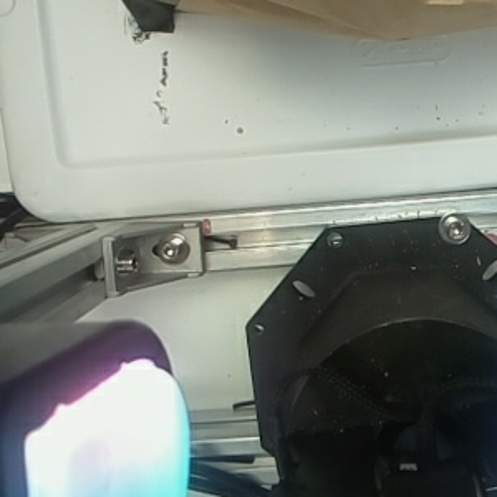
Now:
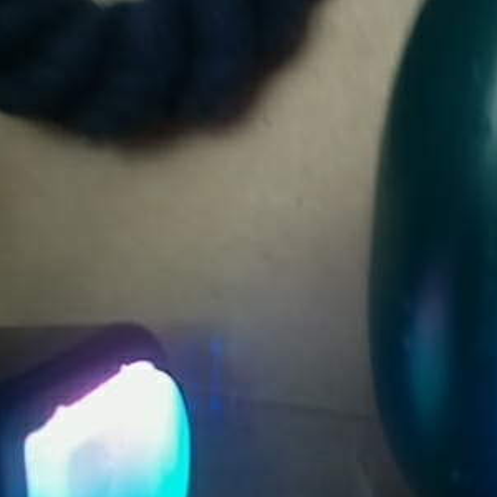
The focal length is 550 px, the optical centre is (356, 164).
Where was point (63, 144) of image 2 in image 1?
out of view
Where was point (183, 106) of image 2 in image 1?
out of view
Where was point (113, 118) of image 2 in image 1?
out of view
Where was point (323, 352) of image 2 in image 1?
out of view
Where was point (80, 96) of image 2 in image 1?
out of view
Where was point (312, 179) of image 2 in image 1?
out of view
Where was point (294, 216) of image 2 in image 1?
out of view
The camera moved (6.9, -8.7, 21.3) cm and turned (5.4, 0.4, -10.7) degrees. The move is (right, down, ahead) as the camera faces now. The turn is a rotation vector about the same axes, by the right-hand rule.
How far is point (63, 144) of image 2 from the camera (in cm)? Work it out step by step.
Match in image 1: out of view, so can't triangulate
Depth by eye ≈ 7.7 cm
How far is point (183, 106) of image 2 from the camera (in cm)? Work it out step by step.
Match in image 1: out of view, so can't triangulate
Depth by eye ≈ 6.8 cm
